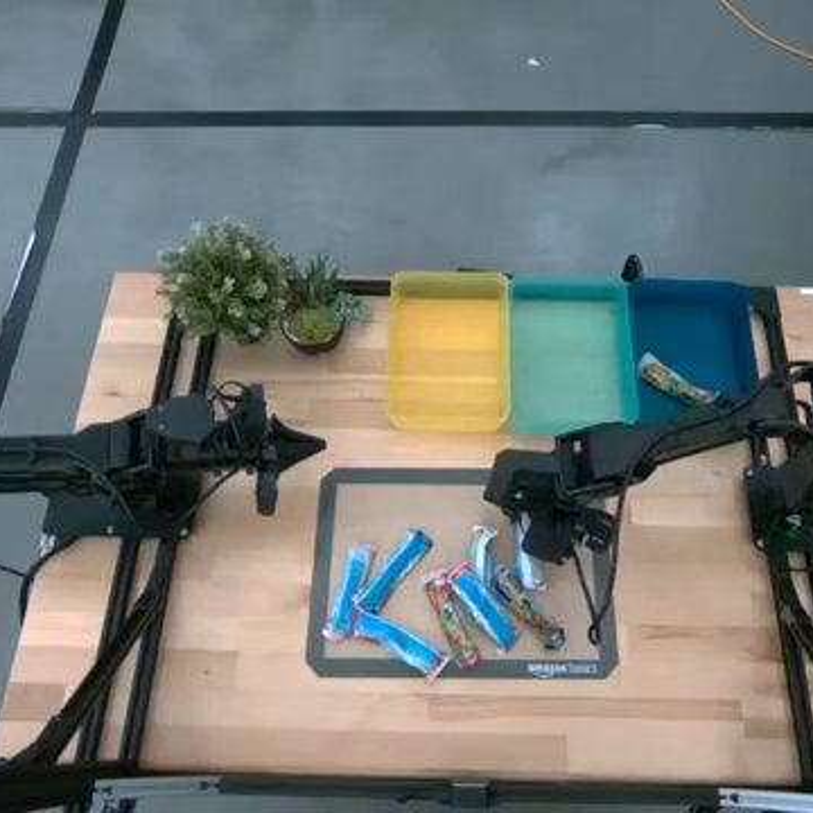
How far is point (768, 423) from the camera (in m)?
0.686
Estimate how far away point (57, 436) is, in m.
0.851
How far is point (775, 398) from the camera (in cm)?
69.6
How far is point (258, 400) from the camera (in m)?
0.898
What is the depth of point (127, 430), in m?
0.873
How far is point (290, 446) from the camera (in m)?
0.947
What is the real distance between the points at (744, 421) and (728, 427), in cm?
1.7
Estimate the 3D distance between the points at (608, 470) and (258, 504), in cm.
43.0
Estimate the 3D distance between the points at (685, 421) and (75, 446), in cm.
69.9
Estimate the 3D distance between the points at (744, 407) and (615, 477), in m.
0.159
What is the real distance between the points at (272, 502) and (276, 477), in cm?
3.1
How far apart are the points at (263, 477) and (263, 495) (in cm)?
2.4
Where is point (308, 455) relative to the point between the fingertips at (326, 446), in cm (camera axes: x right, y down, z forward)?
-2.2, 1.1, -1.4
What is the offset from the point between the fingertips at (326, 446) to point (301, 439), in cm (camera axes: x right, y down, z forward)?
-3.0, -1.0, -1.7
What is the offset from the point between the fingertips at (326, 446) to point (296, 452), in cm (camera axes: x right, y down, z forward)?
-3.2, 0.7, -3.6
